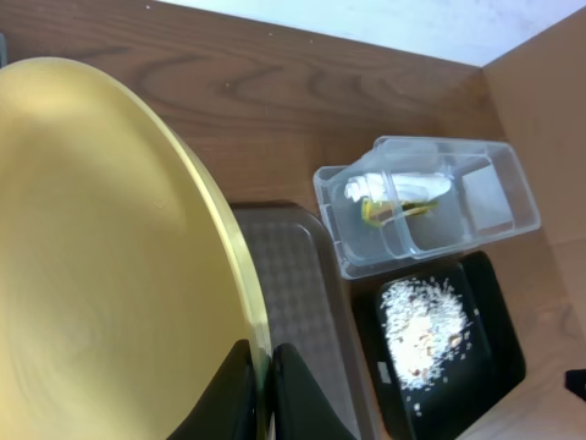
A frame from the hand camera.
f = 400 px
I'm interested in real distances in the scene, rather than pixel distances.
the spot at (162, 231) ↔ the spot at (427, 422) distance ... 47 centimeters
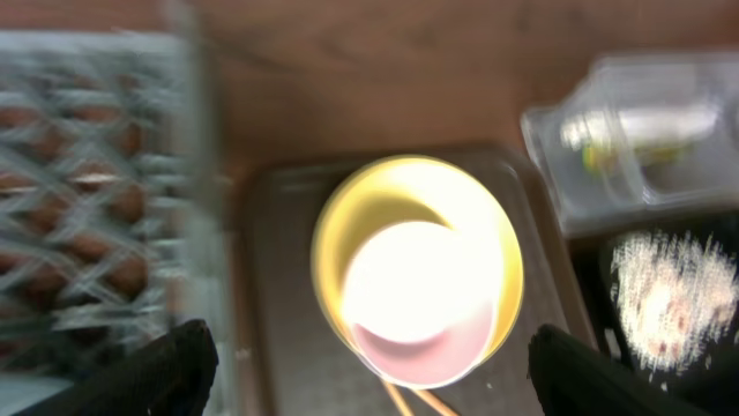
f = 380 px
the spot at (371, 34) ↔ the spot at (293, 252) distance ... 24 centimeters
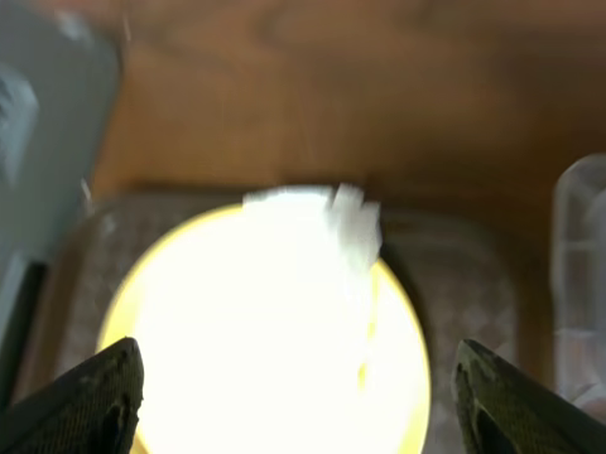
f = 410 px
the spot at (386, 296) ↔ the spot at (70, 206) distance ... 23 centimeters
